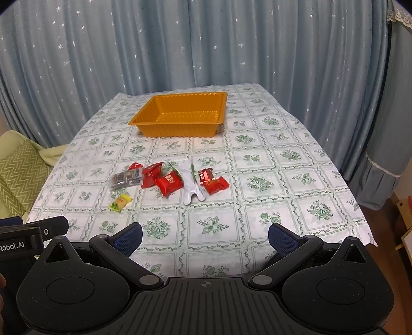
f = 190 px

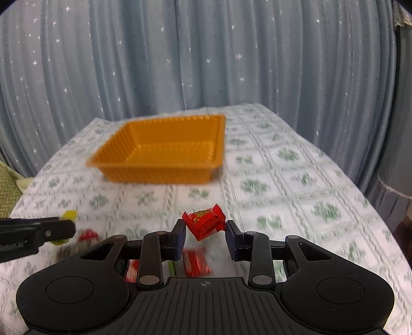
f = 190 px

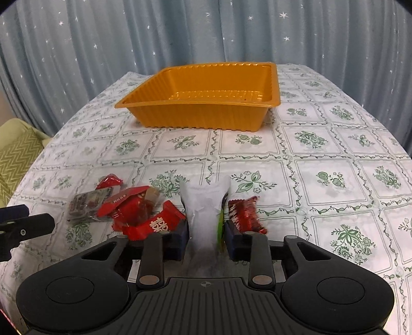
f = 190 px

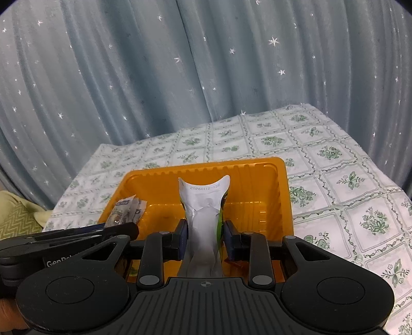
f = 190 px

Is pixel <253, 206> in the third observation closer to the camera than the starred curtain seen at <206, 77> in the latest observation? Yes.
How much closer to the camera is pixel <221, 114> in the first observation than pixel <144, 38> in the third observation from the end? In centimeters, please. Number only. 16.1
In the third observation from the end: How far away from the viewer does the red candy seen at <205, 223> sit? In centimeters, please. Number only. 13.8
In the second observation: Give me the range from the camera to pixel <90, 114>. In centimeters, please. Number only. 77.6
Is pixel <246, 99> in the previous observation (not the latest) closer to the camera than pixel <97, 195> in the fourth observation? Yes.
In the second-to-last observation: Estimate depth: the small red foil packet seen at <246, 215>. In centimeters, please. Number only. 16.2
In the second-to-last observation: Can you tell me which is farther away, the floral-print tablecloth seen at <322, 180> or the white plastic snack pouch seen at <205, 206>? floral-print tablecloth
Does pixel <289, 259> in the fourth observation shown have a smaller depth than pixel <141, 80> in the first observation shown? Yes.
